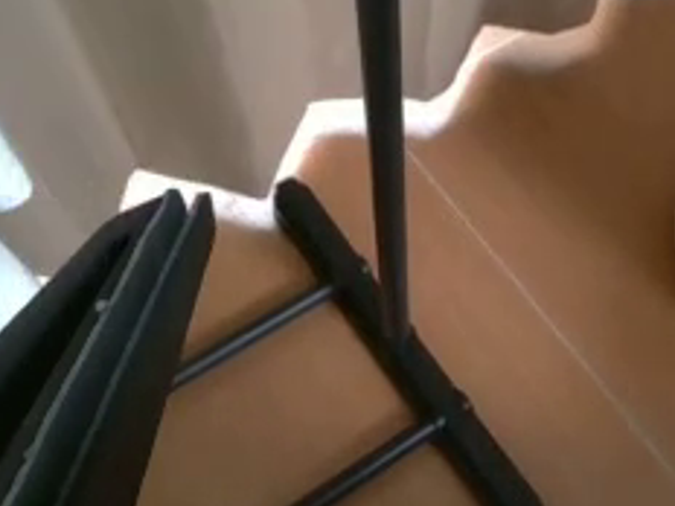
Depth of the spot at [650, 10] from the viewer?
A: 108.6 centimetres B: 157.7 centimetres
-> A: 108.6 centimetres
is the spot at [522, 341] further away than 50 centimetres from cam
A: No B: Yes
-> B: Yes
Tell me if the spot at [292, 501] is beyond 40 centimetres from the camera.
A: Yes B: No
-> A: Yes
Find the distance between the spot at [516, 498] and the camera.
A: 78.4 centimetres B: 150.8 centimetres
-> A: 78.4 centimetres
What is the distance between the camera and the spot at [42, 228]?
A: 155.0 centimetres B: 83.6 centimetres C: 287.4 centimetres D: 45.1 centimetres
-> B: 83.6 centimetres
